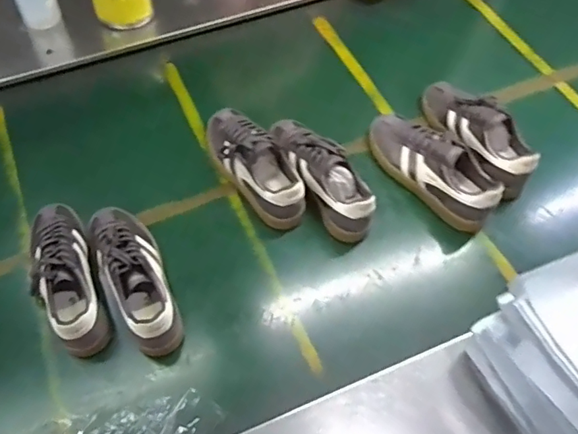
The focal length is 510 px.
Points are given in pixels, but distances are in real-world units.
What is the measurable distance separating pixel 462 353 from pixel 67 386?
0.579 m

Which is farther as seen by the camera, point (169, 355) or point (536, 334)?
point (169, 355)

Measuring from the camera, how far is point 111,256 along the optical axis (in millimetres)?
699

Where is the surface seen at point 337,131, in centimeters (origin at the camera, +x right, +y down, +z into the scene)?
(13.4, -24.2, 148.8)

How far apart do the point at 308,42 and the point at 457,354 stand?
36.62 inches

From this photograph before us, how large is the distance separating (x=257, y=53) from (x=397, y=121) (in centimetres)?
58.3

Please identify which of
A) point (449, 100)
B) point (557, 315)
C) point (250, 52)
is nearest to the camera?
point (557, 315)

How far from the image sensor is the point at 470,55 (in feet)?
5.129

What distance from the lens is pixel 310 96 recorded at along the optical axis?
1.447 meters

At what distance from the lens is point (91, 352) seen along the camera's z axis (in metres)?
0.697

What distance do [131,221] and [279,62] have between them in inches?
30.21

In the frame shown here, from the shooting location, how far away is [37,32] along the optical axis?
39.84 inches

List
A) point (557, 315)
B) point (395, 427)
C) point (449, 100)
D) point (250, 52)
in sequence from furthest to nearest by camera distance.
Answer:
point (250, 52) > point (449, 100) > point (395, 427) > point (557, 315)

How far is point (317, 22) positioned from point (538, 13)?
643 millimetres

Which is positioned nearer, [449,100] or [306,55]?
[449,100]

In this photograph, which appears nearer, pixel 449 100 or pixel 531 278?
pixel 531 278

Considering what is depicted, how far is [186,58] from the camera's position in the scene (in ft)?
4.240

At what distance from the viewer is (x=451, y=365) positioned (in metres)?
0.728

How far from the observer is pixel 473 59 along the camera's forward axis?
156.6cm

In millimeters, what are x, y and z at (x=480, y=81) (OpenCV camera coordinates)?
(549, -392, 1572)

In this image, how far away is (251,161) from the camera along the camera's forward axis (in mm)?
816

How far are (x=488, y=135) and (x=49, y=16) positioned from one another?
86.7 cm

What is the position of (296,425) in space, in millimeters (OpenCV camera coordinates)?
(9, 272, 660)
